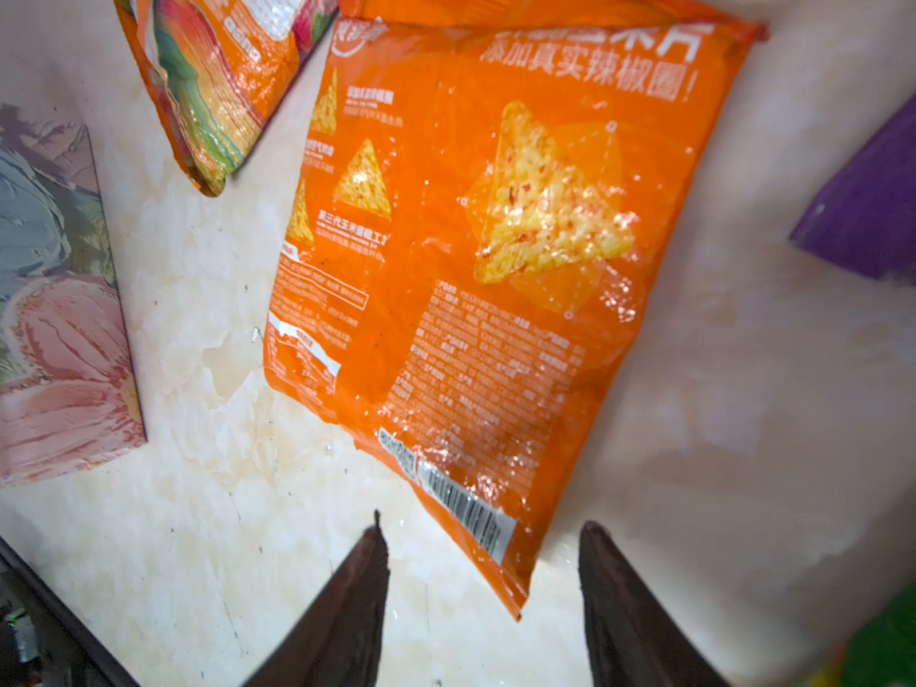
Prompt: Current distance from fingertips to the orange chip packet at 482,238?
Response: 2.9 inches.

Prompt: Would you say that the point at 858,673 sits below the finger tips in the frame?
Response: Yes.

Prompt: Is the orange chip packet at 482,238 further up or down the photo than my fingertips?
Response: Up.

